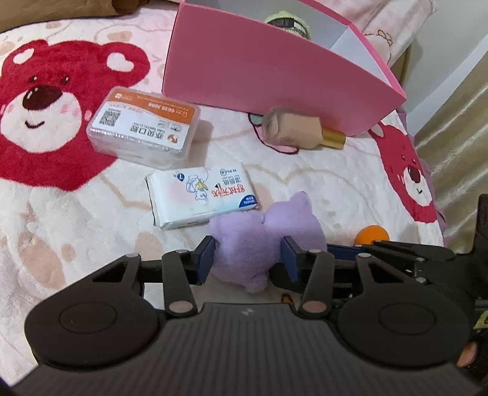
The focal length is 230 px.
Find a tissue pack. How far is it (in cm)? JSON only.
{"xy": [201, 195], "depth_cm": 16.7}
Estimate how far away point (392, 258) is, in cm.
14.9
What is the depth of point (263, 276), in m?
0.15
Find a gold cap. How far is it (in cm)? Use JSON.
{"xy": [334, 138], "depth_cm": 26.8}
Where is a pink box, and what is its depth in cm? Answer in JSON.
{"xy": [274, 67], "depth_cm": 18.5}
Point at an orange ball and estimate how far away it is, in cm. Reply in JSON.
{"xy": [371, 234], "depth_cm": 20.9}
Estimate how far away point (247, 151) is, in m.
0.23
